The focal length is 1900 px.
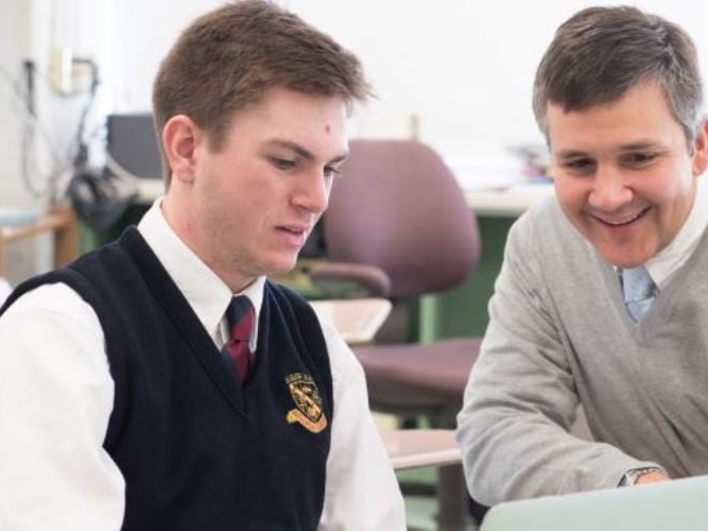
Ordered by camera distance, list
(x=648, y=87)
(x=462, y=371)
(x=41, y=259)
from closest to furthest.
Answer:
(x=648, y=87) < (x=462, y=371) < (x=41, y=259)

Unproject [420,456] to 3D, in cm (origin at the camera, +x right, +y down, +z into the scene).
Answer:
(9, 26, 257)

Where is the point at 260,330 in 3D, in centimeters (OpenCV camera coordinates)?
(-8, 6, 173)

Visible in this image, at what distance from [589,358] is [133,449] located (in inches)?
28.8

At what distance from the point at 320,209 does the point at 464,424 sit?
592 mm

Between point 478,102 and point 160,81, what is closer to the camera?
point 160,81

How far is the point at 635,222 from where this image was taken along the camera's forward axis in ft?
6.55

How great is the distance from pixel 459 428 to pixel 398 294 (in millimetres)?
2794

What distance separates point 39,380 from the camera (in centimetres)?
149

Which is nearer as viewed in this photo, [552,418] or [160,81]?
[160,81]

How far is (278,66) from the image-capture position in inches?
64.9

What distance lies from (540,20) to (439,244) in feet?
4.25

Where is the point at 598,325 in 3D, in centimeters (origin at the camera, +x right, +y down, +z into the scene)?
(28, 7, 214)

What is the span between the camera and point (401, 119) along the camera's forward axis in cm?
604

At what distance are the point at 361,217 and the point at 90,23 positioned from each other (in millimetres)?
1503

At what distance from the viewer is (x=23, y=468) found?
4.84ft

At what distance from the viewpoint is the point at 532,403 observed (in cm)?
215

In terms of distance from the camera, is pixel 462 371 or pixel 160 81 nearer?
pixel 160 81

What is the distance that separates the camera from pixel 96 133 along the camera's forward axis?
20.1 ft

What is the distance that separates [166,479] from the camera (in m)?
1.59

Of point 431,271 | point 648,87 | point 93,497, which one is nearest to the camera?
point 93,497

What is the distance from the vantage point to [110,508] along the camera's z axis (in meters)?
1.52

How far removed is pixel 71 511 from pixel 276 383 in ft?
0.95
